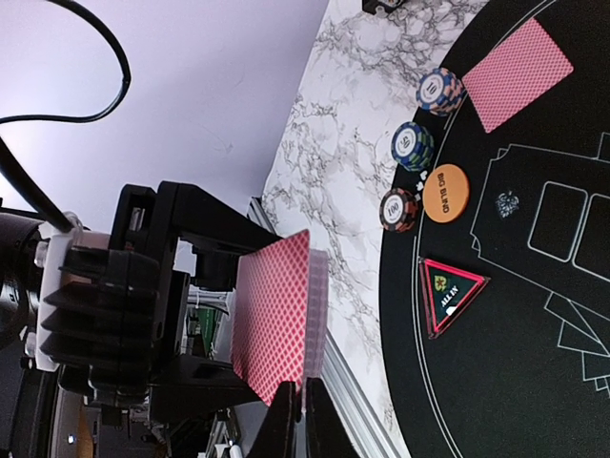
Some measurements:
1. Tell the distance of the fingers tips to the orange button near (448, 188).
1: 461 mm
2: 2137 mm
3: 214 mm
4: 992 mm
3
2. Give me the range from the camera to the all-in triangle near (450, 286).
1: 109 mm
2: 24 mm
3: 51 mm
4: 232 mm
4
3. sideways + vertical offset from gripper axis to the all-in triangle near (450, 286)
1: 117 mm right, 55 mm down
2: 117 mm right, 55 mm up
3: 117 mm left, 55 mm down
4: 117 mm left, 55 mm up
1
